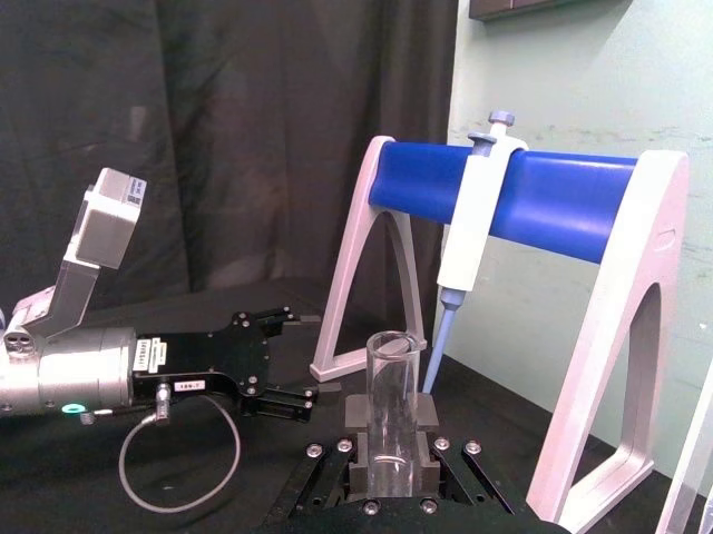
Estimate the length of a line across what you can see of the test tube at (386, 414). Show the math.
True size ~ 1.5 cm
Endpoints: (369, 414), (416, 414)
Size in the image = 416 - 369 = 47 px
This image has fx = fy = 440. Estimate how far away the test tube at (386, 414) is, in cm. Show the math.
Depth = focal length * true size / size in the image = 440 * 1.5 / 47 = 14.0 cm
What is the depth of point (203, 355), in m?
0.327
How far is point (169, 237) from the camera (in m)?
0.704
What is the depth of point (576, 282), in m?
0.727
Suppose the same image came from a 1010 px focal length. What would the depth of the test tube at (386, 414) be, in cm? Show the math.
Depth = focal length * true size / size in the image = 1010 * 1.5 / 47 = 32.2 cm
